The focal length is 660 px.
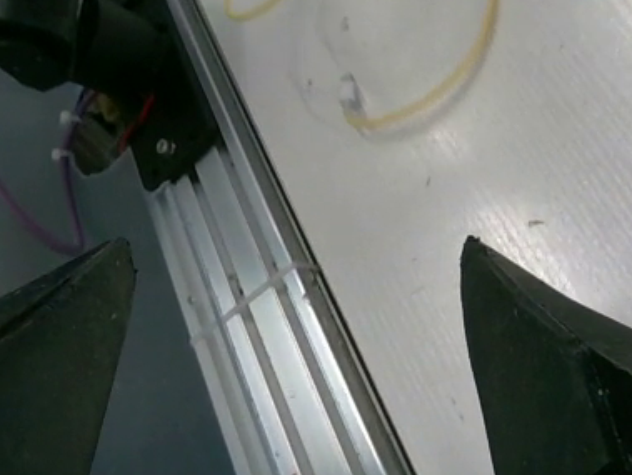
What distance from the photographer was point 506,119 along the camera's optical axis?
30.6 centimetres

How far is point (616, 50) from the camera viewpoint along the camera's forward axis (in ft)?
0.913

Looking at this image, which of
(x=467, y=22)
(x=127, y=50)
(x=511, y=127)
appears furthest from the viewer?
(x=127, y=50)

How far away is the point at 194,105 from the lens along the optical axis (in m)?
0.430

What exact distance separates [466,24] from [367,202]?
0.345 ft

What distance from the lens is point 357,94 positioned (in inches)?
14.27

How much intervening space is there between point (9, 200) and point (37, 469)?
0.512 metres

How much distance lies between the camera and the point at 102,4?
415mm

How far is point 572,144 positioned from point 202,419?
258 millimetres

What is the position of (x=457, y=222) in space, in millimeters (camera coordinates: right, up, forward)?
(68, 8, 315)

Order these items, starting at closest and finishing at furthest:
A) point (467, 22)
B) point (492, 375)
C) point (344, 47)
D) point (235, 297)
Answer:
point (492, 375) < point (467, 22) < point (344, 47) < point (235, 297)

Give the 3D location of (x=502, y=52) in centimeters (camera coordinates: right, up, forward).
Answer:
(9.1, 9.0, 31.1)

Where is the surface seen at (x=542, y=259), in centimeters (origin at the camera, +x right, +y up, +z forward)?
(9.9, -0.9, 28.8)

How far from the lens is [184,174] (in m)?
0.440

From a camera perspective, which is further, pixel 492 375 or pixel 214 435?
pixel 214 435

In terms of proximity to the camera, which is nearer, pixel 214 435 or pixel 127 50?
pixel 214 435

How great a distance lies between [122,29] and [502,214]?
0.909 feet

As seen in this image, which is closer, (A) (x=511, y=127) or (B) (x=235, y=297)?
(A) (x=511, y=127)

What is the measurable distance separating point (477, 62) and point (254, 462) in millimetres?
242

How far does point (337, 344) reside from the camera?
349 millimetres

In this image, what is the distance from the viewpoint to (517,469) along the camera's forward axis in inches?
4.26

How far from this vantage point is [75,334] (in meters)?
0.115

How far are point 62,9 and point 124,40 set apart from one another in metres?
0.060
